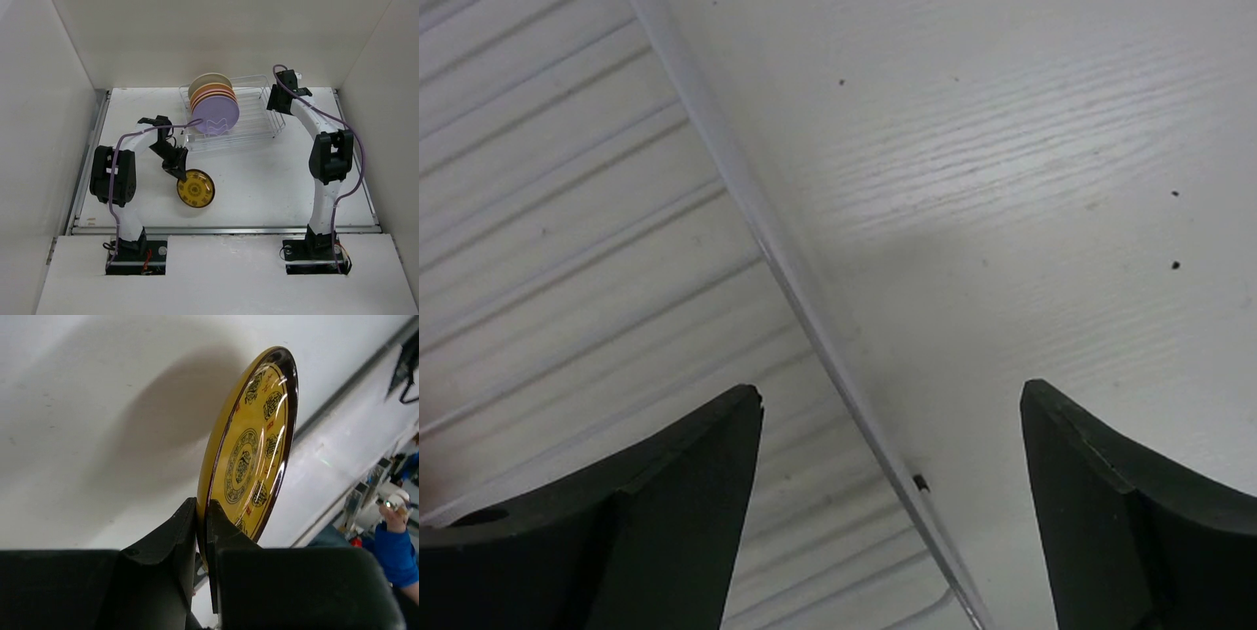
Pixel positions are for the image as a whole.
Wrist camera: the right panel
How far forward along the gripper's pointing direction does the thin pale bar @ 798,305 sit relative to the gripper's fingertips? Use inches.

3.3 inches forward.

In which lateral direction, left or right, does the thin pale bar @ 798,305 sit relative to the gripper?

For the thin pale bar @ 798,305, it's left.

